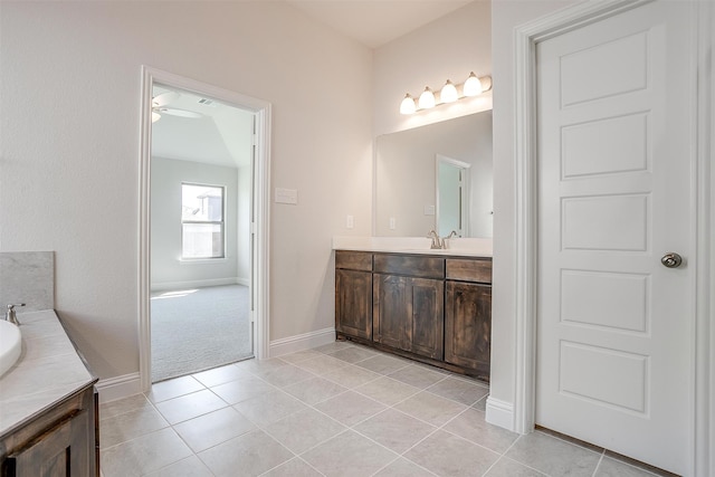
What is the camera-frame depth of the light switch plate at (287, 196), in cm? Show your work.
Edges: (274, 196), (297, 196)
Real span across the view ≈ 19.2 cm
Span in the image = 297 - 274 = 23 px
Focal length ≈ 360 px
Depth = focal length · real span / span in the image = 360 · 19.2 / 23 = 300.5 cm
